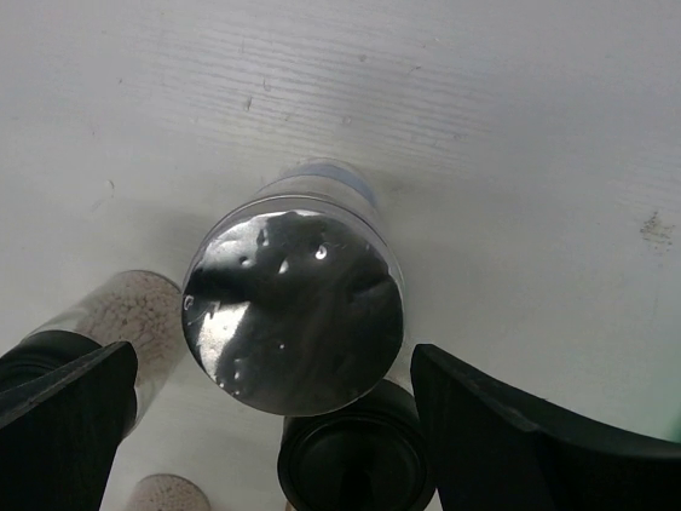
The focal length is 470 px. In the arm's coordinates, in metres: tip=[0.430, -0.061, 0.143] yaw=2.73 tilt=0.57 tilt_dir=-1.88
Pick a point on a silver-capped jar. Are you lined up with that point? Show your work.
Silver-capped jar: pixel (293, 309)
Spot straight below the gripper: (273, 352)
Offset right in the image ≈ 0.008 m
Offset up in the image ≈ 0.023 m
Image right, in the arm's axes = (cos(yaw), sin(yaw)) = (cos(2.73), sin(2.73)) = (-0.916, 0.400)
Image up, in the arm's axes = (-sin(yaw), cos(yaw)) = (-0.400, -0.916)
Move = offset right · image right + offset up · image up = 0.008 · (-0.916, 0.400) + 0.023 · (-0.400, -0.916) = (-0.017, -0.018) m
Target = tip + move = (0.430, -0.061) + (-0.017, -0.018) = (0.413, -0.079) m
Length of the move = √((-0.017)² + (-0.018)²) = 0.025 m
Lined up (within 0.02 m)? 0.025 ≥ 0.02, so no
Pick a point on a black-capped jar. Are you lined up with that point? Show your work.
Black-capped jar: pixel (356, 465)
Spot straight below the gripper: (273, 352)
Offset right in the image ≈ 0.030 m
Offset up in the image ≈ -0.053 m
Image right, in the arm's axes = (cos(yaw), sin(yaw)) = (cos(2.73), sin(2.73)) = (-0.916, 0.400)
Image up, in the arm's axes = (-sin(yaw), cos(yaw)) = (-0.400, -0.916)
Move = offset right · image right + offset up · image up = 0.030 · (-0.916, 0.400) + (-0.053) · (-0.400, -0.916) = (-0.006, 0.061) m
Target = tip + move = (0.430, -0.061) + (-0.006, 0.061) = (0.424, 0.000) m
Length of the move = √((-0.006)² + 0.061²) = 0.061 m
Lined up (within 0.02 m)? 0.061 ≥ 0.02, so no
